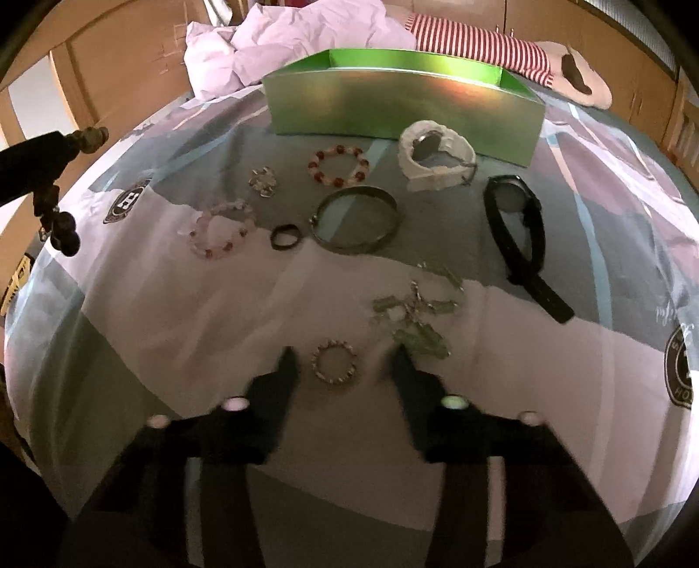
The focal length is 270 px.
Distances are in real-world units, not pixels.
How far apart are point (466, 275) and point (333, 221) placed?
0.090 m

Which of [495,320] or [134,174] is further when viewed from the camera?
[134,174]

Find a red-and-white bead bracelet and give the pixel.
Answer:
[337, 166]

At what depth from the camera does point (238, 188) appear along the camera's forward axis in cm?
20.5

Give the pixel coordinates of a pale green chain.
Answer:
(415, 315)

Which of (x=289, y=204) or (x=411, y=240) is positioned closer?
(x=411, y=240)

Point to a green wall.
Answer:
(393, 109)

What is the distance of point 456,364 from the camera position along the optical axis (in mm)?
117

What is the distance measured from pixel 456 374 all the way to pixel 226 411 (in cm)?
9.9

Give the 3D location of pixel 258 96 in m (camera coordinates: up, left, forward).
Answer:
(0.317, 0.147, 0.355)

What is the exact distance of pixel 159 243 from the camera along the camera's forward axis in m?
0.179

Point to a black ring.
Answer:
(285, 237)

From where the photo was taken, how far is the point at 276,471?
9.5cm

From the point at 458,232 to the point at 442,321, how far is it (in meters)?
0.066

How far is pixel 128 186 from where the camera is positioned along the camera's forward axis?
0.252 m

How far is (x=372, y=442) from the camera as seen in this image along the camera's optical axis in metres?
0.101

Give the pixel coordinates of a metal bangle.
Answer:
(356, 219)

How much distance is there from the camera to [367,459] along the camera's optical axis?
97 millimetres

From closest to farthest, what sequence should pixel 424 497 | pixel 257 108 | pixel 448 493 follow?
1. pixel 448 493
2. pixel 424 497
3. pixel 257 108

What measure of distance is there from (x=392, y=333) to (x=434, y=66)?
1.296ft

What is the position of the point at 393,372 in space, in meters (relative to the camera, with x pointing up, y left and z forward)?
(-0.039, -0.022, 0.116)

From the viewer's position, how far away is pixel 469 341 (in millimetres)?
122

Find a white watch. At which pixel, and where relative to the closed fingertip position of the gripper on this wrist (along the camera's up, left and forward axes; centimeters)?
(433,153), offset (15.3, -7.7, 8.1)
